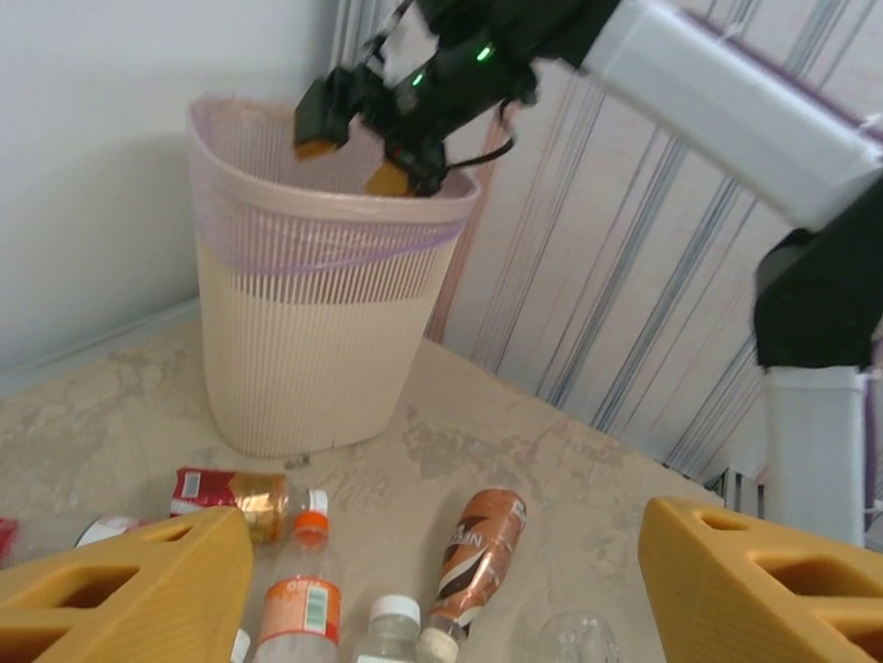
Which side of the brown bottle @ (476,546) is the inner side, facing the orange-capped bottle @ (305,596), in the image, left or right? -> left
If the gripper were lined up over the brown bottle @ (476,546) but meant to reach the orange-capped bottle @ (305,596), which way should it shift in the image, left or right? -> left
